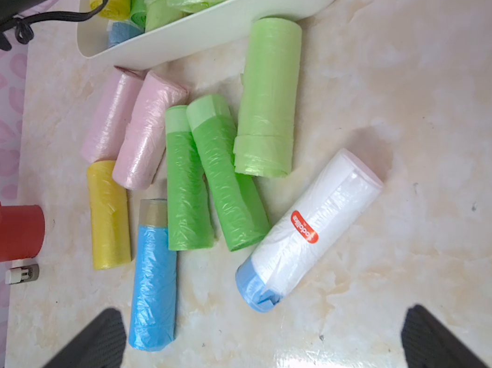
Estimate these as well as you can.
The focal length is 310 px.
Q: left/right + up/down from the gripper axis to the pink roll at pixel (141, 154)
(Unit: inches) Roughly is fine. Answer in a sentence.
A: The in-plane displacement from the gripper axis to the pink roll at pixel (141, 154) amounts to 6 inches to the left and 4 inches down.
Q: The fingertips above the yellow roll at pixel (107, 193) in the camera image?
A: No.
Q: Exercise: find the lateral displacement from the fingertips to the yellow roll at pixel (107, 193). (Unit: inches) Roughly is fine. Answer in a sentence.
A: Centering the tool tip on the yellow roll at pixel (107, 193) calls for a sideways translation of 8 inches to the left.
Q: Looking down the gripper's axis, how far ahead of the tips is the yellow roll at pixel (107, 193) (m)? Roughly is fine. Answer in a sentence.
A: Along where the gripper points, the separation between its tips and the yellow roll at pixel (107, 193) is 0.28 meters.
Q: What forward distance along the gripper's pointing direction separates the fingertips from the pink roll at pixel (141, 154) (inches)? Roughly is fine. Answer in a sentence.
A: The forward offset of the pink roll at pixel (141, 154) from the gripper's fingertips along the tool axis is 11 inches.
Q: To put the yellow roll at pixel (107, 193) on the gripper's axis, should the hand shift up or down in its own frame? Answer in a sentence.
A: In the gripper frame, pointing straight at the yellow roll at pixel (107, 193) requires the gripper to move down.
